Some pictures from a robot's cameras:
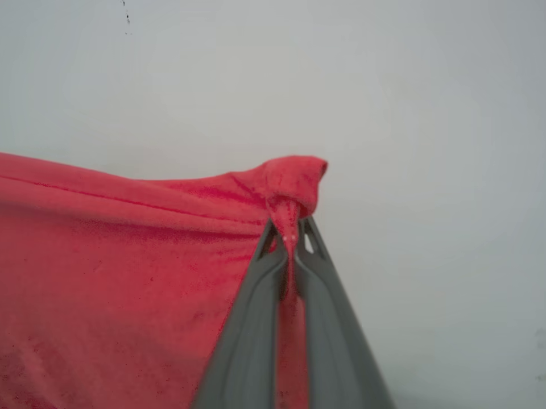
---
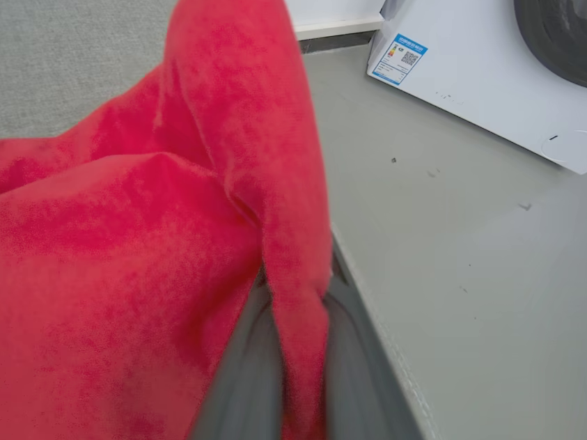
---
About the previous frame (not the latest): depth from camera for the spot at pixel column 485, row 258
368 mm
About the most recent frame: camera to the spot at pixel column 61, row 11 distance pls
210 mm
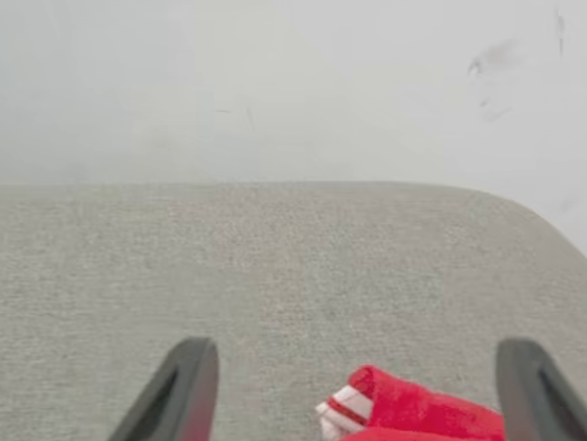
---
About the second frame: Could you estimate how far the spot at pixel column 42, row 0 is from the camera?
210 mm
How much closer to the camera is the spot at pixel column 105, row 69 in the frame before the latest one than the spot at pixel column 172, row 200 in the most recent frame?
210 mm
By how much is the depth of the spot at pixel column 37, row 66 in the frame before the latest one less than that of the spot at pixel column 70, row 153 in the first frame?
257 mm
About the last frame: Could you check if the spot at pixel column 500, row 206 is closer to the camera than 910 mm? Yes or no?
yes
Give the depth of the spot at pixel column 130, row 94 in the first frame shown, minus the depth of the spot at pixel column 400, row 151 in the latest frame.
-216 mm
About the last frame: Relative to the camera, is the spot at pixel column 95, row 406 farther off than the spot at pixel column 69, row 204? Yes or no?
no
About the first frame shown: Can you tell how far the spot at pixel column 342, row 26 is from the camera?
365 mm
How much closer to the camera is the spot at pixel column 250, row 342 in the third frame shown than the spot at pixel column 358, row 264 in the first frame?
117 mm
